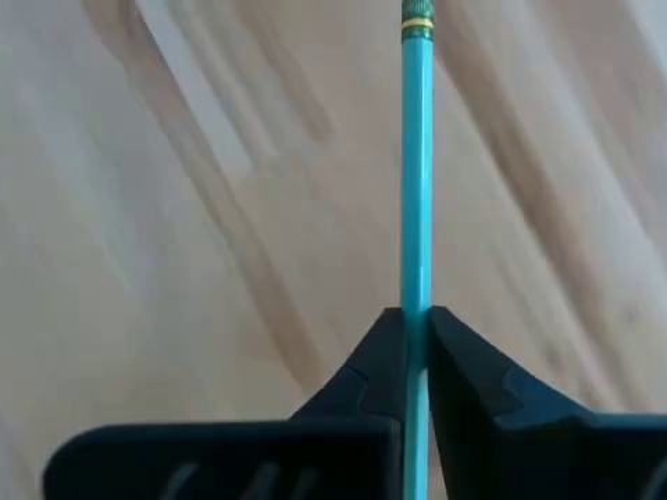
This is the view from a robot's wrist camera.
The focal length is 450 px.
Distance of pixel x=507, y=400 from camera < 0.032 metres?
No
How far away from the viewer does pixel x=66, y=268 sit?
0.146 metres
